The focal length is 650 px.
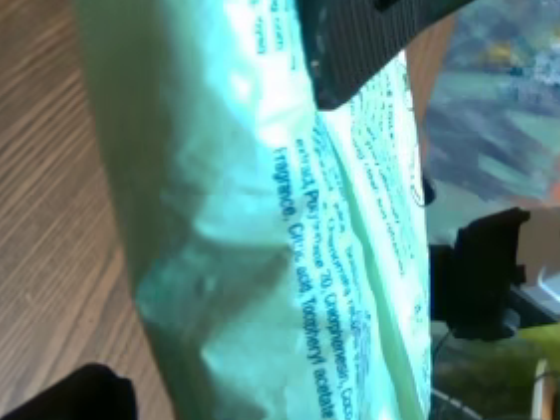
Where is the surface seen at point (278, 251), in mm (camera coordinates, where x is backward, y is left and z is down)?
(-67, 0, 4)

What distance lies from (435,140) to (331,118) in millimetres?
1080

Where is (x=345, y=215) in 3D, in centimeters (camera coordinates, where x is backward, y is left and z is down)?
(-8.2, -0.9, 0.1)

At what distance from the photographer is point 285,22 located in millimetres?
68

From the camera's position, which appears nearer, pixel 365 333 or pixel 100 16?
pixel 100 16

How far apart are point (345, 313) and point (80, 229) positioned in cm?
25.4

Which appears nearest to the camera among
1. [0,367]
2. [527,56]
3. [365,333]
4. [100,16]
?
[100,16]

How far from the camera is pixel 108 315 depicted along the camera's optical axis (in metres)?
0.326

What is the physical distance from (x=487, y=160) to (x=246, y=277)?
1.109m

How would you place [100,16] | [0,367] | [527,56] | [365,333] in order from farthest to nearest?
[527,56] → [0,367] → [365,333] → [100,16]

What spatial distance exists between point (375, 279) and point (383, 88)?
1.28 inches

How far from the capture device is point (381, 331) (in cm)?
9.4

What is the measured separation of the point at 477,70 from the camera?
988 mm

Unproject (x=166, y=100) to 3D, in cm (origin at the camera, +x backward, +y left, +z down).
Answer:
(-6.2, 1.0, -1.0)

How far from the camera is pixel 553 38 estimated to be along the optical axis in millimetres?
901

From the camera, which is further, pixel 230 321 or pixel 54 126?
pixel 54 126

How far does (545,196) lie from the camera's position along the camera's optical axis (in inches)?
43.78

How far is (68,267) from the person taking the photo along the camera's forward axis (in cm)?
30.5

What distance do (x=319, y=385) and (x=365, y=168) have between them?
0.106 ft

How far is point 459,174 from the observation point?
115.3cm

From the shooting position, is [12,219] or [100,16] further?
[12,219]

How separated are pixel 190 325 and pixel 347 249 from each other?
0.023 metres

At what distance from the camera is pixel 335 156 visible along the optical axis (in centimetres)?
8.0
